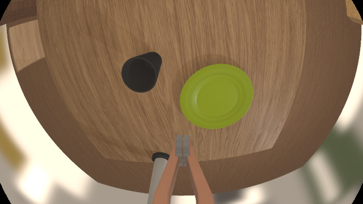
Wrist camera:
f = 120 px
Operator: Is the cup at [141, 72] located more distant from the camera compared to the plate at [217, 96]?
a) Yes
b) No
Robot: b)
Operator: Compute the norm of the vector from the cup at [141, 72] to the plate at [217, 96].
a) 346 mm
b) 208 mm
Robot: b)
Operator: How much is the distance from pixel [68, 52] to pixel [273, 118]?
a) 207 mm
b) 107 mm
c) 773 mm
d) 400 mm
Robot: c)
Operator: Can you see whether pixel [169, 70] or pixel [273, 118] is farther from the camera?
a) pixel [169, 70]
b) pixel [273, 118]
Robot: b)
Operator: Determine the distance from pixel [188, 64] to pixel [221, 140].
a) 314 mm
b) 96 mm
c) 568 mm
d) 174 mm
Robot: a)
Operator: What is the depth value of pixel [68, 52]?
a) 1062 mm
b) 130 mm
c) 262 mm
d) 528 mm
Robot: c)
Operator: What distance is pixel [49, 76] from the camera at?
a) 1789 mm
b) 2818 mm
c) 722 mm
d) 1136 mm
Robot: d)
Operator: What is the distance between the camera and pixel [221, 140]?
a) 729 mm
b) 444 mm
Robot: b)
